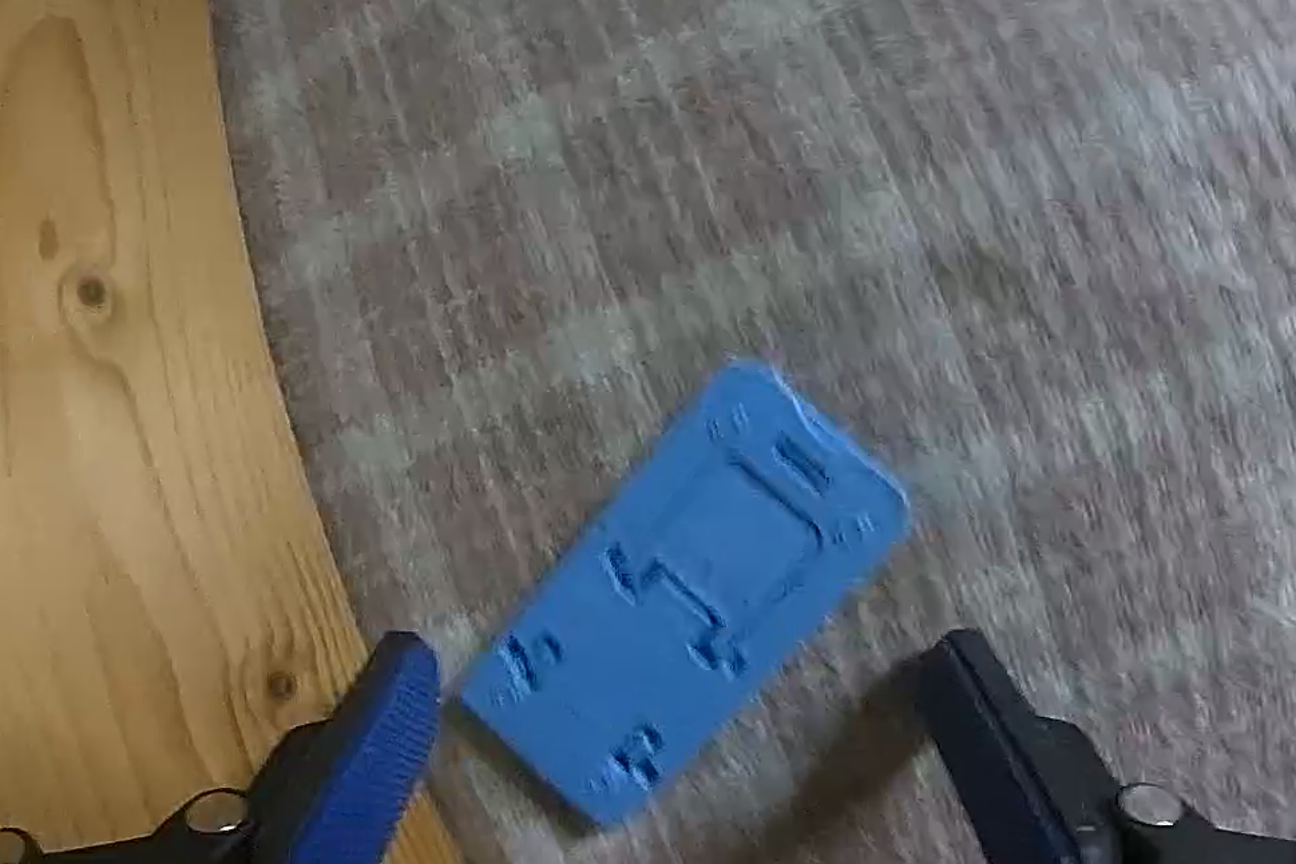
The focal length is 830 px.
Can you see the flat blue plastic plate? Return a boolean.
True
